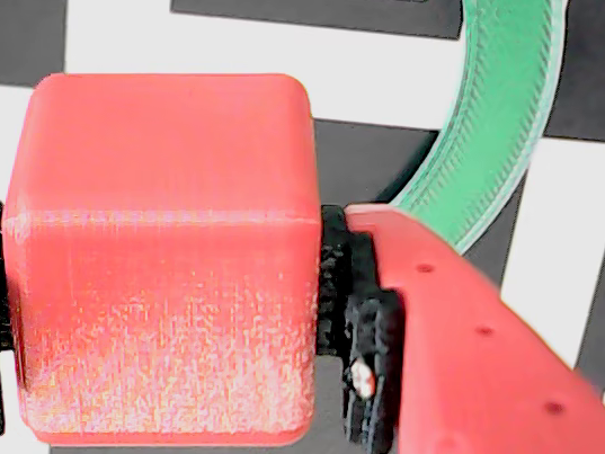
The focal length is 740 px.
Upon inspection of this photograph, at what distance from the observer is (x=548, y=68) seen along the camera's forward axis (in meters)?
0.072

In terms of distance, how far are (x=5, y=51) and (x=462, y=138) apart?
47mm

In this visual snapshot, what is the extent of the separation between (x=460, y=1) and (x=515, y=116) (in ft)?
0.043

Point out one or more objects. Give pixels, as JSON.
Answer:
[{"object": "red cube", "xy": [162, 258]}]

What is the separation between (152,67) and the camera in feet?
0.240

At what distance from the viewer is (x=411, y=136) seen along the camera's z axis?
7.6 centimetres

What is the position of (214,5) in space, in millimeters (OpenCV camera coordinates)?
(-8, -21, 70)

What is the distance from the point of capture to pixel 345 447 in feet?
0.314

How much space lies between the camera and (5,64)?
0.241 ft

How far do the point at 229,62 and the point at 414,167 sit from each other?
2.2cm

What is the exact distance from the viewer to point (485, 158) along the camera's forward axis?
0.251 feet

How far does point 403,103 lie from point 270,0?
0.055 ft

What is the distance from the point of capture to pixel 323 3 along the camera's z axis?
0.231 feet

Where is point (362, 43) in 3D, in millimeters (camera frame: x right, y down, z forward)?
(6, -18, 72)

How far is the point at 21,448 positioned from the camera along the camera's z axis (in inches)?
3.77
